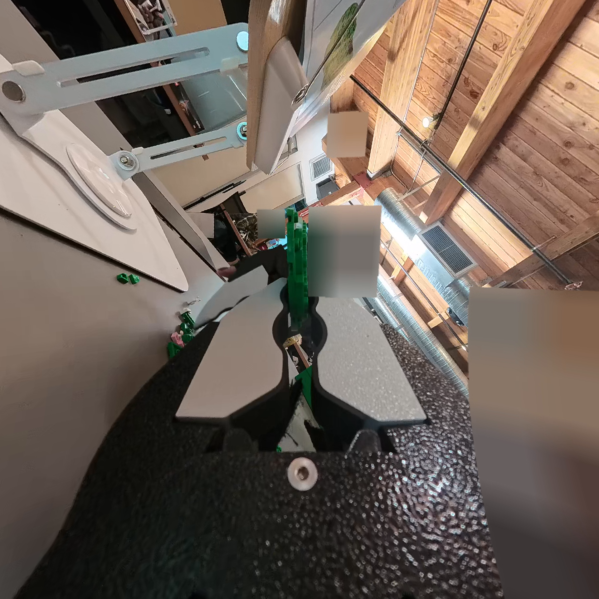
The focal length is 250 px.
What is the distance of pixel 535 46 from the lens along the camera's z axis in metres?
1.729

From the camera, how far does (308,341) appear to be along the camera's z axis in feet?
3.762

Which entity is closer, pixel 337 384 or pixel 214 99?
pixel 337 384

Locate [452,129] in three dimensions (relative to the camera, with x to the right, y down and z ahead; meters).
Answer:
(1.751, -1.944, 2.882)

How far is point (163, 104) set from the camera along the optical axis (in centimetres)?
131.9

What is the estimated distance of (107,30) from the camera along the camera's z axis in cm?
101.2

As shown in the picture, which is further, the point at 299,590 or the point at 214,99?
the point at 214,99

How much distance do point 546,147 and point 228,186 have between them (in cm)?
398.1

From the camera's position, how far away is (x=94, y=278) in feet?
0.522

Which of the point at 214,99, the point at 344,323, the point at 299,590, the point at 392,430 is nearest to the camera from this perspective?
the point at 299,590

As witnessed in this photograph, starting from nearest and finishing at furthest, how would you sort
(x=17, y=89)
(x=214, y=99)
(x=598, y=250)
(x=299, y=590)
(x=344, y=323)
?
(x=299, y=590), (x=344, y=323), (x=17, y=89), (x=598, y=250), (x=214, y=99)

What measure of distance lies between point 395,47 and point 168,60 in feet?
7.527

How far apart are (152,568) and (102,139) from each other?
1.396ft

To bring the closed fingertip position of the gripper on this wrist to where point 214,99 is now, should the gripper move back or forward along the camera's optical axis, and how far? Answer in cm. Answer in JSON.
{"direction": "forward", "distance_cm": 322.8}

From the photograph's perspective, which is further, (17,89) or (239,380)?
(17,89)

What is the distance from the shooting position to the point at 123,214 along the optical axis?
0.733 ft

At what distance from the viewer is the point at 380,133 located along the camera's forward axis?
346.5 cm

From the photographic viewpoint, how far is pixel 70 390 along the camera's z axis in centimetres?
10.6

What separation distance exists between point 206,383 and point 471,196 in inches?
154.48

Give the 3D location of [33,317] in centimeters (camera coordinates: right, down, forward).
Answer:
(-11.4, 0.8, 10.8)

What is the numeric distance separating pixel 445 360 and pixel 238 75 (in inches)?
219.86

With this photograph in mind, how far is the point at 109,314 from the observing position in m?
0.155

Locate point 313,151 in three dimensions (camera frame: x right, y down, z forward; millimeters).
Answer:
(258, -2822, 4781)

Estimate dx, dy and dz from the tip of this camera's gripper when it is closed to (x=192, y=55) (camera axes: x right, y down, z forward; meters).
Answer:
(-0.066, -0.141, 0.011)

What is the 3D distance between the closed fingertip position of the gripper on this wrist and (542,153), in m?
3.259

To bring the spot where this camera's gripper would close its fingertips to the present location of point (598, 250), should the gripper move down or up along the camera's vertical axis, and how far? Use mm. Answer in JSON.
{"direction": "up", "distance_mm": 419}

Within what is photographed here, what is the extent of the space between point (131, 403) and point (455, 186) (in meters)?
3.749
